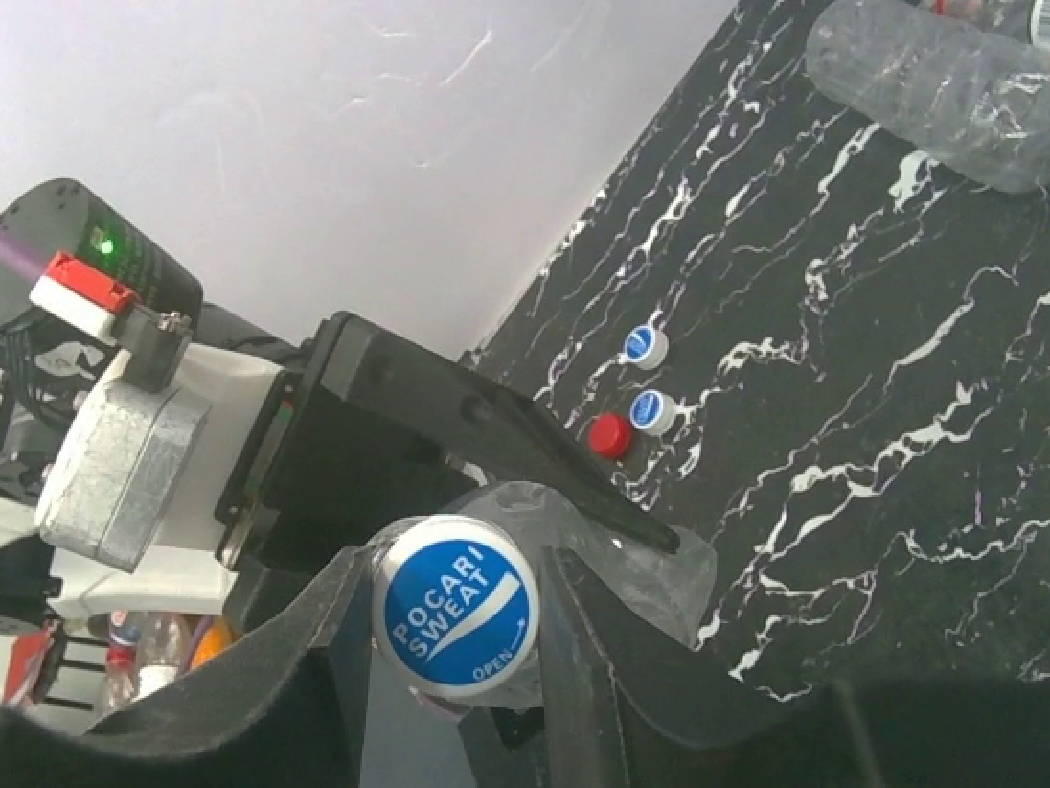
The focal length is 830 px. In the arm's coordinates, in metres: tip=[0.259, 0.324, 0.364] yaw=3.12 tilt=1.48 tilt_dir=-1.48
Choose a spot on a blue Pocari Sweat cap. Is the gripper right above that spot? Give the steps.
Blue Pocari Sweat cap: pixel (456, 610)
Spot straight below the gripper: (460, 557)
Offset right in the image ≈ 0.003 m
Offset up in the image ≈ -0.012 m
Image right, in the arm's axes = (cos(yaw), sin(yaw)) = (cos(3.12), sin(3.12)) = (-1.000, 0.022)
Image up, in the arm's axes = (-sin(yaw), cos(yaw)) = (-0.022, -1.000)
Move = offset right × image right + offset up × image up = 0.003 × (-1.000, 0.022) + (-0.012) × (-0.022, -1.000) = (-0.003, 0.012) m
New position = tip + move = (0.259, 0.324) + (-0.003, 0.012) = (0.256, 0.336) m
Distance to move = √((-0.003)² + 0.012²) = 0.012 m
Lined up (within 0.02 m)? 0.012 < 0.02, so yes
